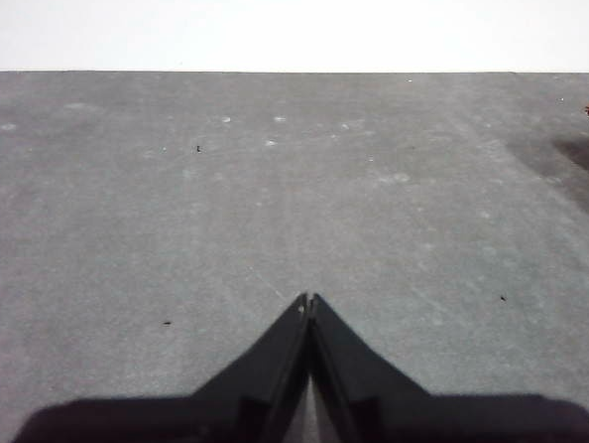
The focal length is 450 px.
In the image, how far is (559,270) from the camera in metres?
0.33

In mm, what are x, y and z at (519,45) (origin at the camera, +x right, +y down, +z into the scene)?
(363, -285, 719)

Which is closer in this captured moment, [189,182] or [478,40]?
[189,182]

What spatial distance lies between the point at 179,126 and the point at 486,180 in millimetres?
336

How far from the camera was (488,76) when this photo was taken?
716mm

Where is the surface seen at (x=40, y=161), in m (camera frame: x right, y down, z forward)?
(-0.241, -0.057, 0.437)

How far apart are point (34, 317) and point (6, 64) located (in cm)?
53.7

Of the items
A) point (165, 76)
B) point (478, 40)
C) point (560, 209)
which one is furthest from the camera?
point (478, 40)

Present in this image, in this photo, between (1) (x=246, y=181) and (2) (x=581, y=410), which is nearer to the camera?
(2) (x=581, y=410)

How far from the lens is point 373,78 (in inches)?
27.21

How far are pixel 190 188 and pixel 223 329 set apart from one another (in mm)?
172

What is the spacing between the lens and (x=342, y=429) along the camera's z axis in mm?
81

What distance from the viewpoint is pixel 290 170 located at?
44.1 cm

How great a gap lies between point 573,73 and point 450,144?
42.0 centimetres

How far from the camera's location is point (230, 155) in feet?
1.52

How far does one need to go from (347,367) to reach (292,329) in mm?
21

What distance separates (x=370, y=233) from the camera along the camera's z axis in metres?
0.36

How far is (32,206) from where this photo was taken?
14.76 inches

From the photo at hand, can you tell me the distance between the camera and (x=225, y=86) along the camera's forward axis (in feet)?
2.09

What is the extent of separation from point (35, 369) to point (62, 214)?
0.15 meters

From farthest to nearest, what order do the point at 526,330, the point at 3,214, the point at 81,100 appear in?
the point at 81,100 → the point at 3,214 → the point at 526,330

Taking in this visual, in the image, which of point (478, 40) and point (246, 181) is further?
point (478, 40)

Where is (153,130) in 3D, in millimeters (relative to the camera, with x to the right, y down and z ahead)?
(-157, -101, 506)
